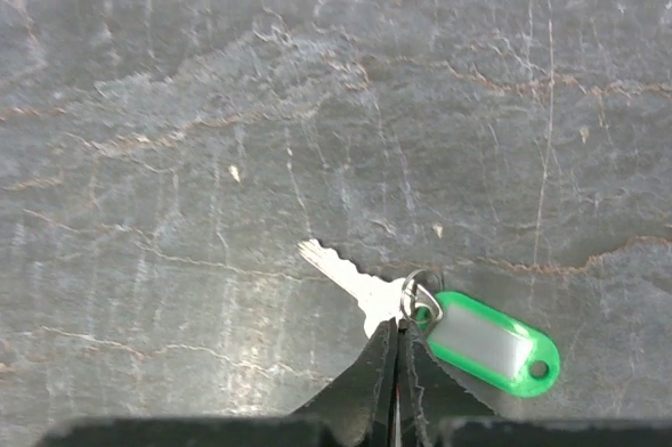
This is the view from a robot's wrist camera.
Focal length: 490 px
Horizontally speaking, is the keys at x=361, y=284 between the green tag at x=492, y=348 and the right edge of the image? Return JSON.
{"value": "no"}

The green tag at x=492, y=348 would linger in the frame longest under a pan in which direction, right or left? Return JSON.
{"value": "right"}

